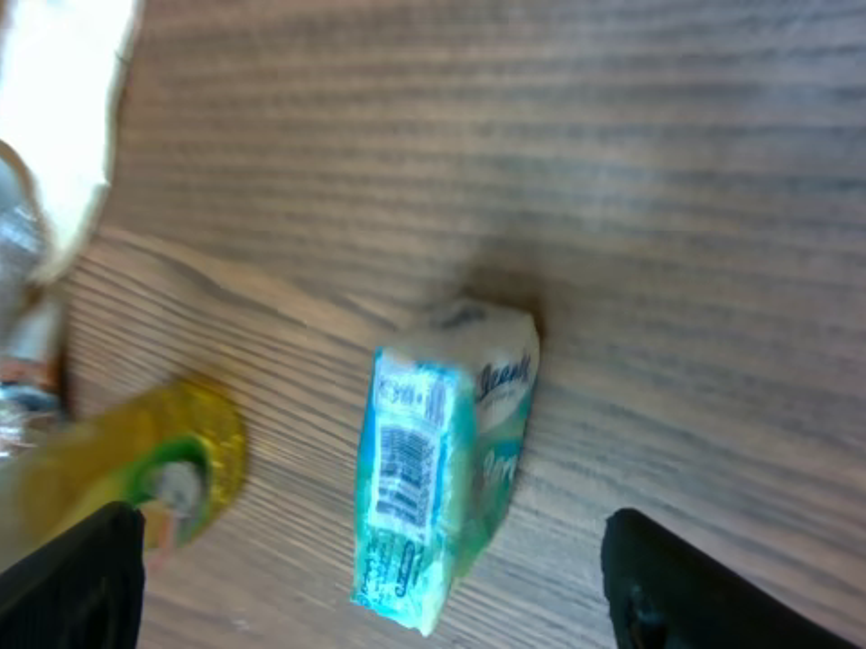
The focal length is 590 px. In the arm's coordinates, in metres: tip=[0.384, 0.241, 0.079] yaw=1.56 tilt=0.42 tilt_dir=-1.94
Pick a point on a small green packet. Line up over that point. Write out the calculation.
Small green packet: at (455, 370)
Spot straight below the gripper: (451, 443)
Error right in the image ~ 0.000 m
Error up in the image ~ 0.015 m
Image right, in the arm's axes = (cos(yaw), sin(yaw)) = (cos(1.56), sin(1.56)) = (0.011, 1.000)
Image up, in the arm's axes = (-sin(yaw), cos(yaw)) = (-1.000, 0.011)
Move = error right * image right + error up * image up = 0.000 * (0.011, 1.000) + 0.015 * (-1.000, 0.011) = (-0.015, 0.000) m
Target = tip + move = (0.384, 0.241) + (-0.015, 0.000) = (0.369, 0.241) m
Distance to move = sqrt((-0.015)**2 + 0.000**2) = 0.015 m
Lined up before the move (within 0.02 m)? 0.015 < 0.02, so yes
